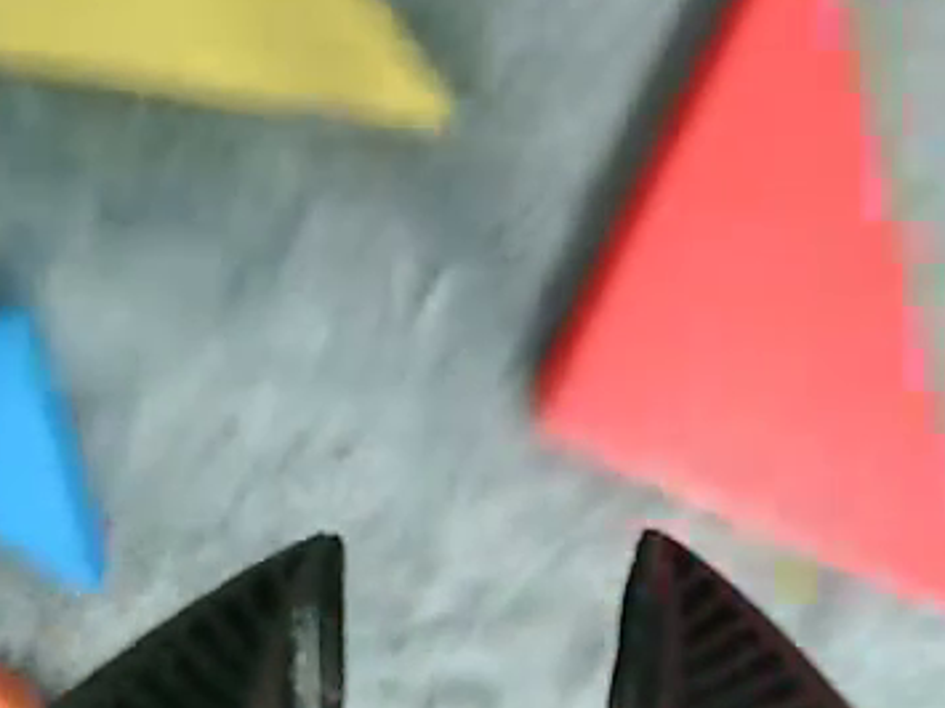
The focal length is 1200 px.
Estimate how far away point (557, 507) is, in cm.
16.3
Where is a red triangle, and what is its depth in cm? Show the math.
Location: (765, 310)
Endpoints: (540, 321), (906, 239)
Span in the image = sqrt((906 - 540)**2 + (321 - 239)**2) = 375 px
True span ~ 4.8 cm
Depth = focal length * true span / span in the image = 1200 * 4.8 / 375 = 15.4 cm
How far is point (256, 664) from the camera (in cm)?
10.2
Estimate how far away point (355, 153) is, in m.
0.15
